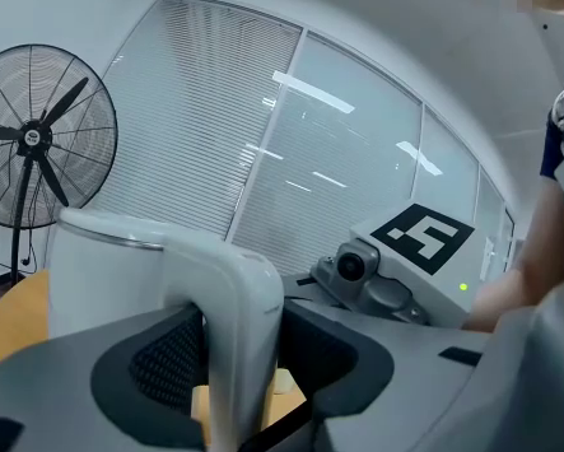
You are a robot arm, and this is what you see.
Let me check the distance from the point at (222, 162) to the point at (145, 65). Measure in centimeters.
The distance from the point at (222, 162) to the point at (145, 65) is 76.2 centimeters.
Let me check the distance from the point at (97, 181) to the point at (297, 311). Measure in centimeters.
The distance from the point at (97, 181) to the point at (297, 311) is 100.4 centimeters.
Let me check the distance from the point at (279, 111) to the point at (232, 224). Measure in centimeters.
The distance from the point at (279, 111) to the point at (232, 224) is 66.3 centimeters.
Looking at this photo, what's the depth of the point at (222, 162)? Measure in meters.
The z-distance from the camera to the point at (222, 162) is 0.888 meters.
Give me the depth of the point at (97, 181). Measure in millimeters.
In camera coordinates, the point at (97, 181) has a depth of 600 millimeters.
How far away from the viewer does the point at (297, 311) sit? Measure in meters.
Seen from the camera, the point at (297, 311) lies at a depth of 0.083 meters.
